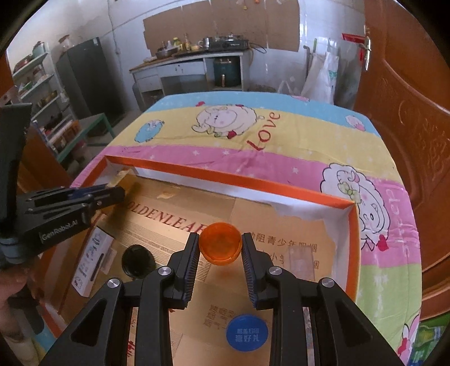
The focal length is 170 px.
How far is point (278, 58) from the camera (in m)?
1.324
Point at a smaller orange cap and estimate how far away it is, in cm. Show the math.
Pixel: (221, 240)
Edge pixels: (220, 222), (220, 265)
Apparent size = 265 - 222 = 43 px
Real size ≈ 3.0 cm
Depth = focal length × real size / apparent size = 170 × 3.0 / 43 = 11.9 cm
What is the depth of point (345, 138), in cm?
22.7
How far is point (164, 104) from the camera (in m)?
0.369
